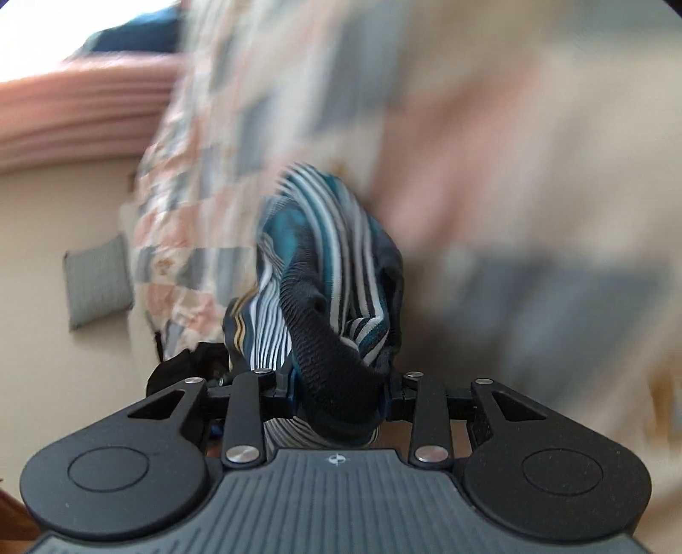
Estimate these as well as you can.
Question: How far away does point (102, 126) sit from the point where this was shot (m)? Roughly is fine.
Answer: Roughly 1.31 metres

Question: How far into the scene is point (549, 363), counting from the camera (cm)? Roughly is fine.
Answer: Roughly 15 centimetres

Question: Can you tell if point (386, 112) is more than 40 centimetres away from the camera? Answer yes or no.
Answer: No

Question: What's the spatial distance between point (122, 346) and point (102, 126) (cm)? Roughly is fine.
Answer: Roughly 129 centimetres

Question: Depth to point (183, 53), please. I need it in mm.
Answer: Roughly 1209 millimetres

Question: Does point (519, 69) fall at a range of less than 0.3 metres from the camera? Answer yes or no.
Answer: Yes

